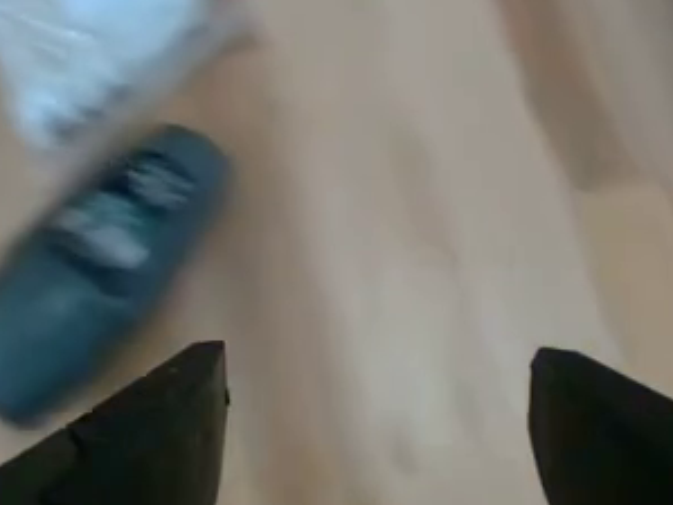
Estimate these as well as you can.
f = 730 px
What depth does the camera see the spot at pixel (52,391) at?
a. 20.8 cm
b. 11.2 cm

a. 20.8 cm

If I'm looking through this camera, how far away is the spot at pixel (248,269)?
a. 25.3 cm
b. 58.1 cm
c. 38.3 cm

a. 25.3 cm

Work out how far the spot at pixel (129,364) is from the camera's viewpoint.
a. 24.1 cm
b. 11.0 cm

a. 24.1 cm

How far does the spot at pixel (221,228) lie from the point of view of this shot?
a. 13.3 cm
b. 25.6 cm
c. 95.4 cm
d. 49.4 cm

b. 25.6 cm

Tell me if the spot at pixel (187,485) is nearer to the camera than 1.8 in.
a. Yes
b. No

b. No

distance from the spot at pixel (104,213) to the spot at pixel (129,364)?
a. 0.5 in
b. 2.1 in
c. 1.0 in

b. 2.1 in

